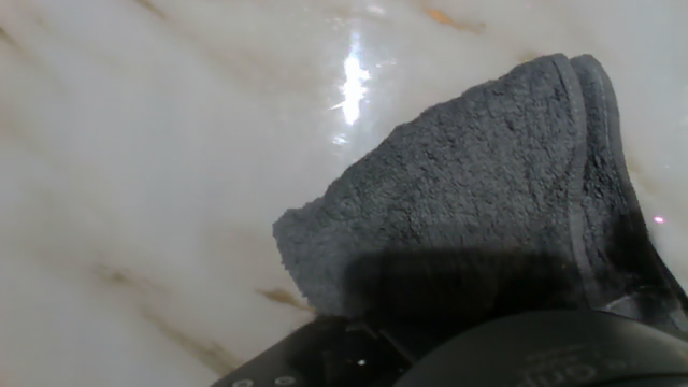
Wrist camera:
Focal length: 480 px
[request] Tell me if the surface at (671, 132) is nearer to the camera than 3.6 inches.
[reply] no
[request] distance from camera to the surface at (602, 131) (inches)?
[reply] Depth: 7.4 inches.
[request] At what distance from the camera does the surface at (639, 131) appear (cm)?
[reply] Approximately 21.7 centimeters.
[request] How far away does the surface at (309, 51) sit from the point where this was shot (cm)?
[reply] I'd say 21.8 centimeters.
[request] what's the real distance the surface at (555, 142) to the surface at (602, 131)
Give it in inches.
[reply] Around 0.9 inches.
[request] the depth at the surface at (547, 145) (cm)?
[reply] The camera is 18.0 centimeters from the surface at (547, 145).
